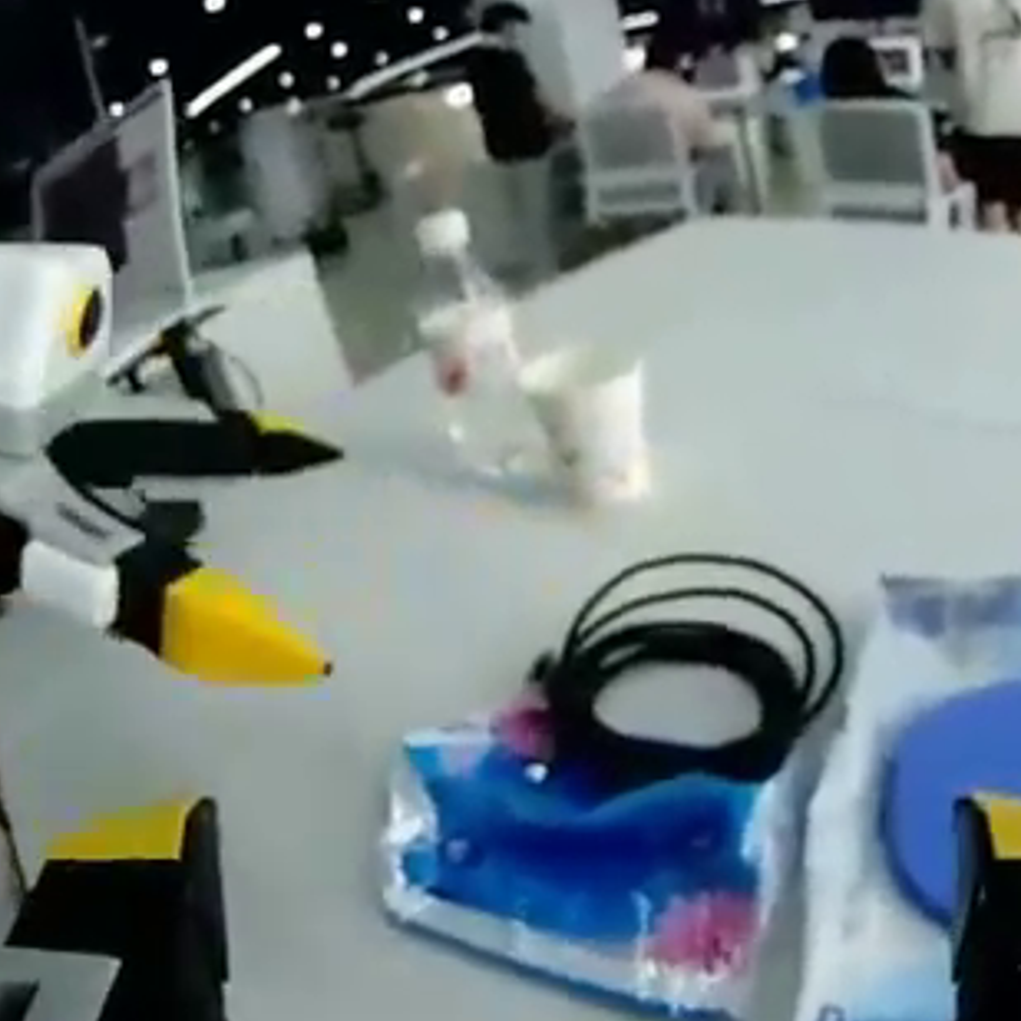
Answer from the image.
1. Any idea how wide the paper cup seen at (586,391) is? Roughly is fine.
6 cm
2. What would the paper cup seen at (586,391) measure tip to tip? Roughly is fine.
10 cm
